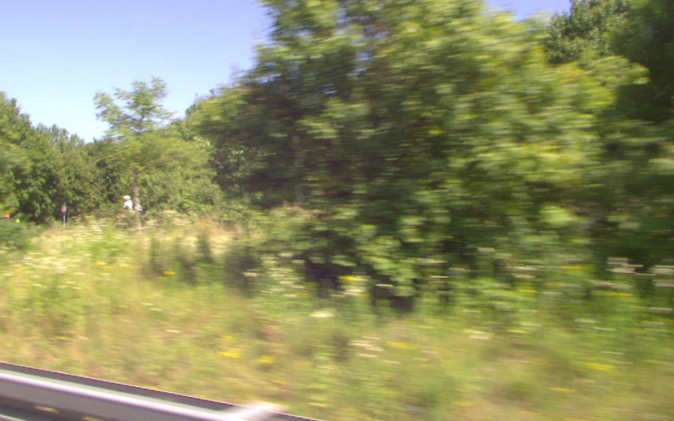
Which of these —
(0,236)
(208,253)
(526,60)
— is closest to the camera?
(526,60)

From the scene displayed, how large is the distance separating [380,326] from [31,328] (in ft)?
13.4

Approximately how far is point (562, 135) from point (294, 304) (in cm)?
320

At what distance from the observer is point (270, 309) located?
21.0ft

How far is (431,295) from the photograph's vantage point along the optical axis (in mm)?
6224

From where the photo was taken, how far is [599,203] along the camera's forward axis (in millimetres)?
7227

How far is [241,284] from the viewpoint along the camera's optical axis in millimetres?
7762

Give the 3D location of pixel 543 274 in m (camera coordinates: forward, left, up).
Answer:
(6.33, -1.93, -0.59)

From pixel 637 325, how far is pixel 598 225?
1793mm

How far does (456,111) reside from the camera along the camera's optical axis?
6.35 metres

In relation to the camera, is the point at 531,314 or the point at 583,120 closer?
the point at 531,314

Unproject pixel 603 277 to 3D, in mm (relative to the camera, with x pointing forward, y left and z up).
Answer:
(6241, -2421, -599)

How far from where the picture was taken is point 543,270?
646 cm

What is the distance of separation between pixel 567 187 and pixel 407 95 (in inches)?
74.3

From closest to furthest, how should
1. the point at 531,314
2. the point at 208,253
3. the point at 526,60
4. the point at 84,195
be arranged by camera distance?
the point at 531,314 → the point at 526,60 → the point at 208,253 → the point at 84,195

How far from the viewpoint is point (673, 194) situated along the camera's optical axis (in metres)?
6.28

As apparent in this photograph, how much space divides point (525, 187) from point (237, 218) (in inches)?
853

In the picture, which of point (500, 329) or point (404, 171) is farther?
point (404, 171)

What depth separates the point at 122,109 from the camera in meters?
18.4

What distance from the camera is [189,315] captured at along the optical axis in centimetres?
687

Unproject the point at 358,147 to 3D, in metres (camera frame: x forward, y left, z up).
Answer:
(7.15, -0.22, 0.67)

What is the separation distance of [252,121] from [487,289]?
3.29m

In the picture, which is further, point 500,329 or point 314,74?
point 314,74
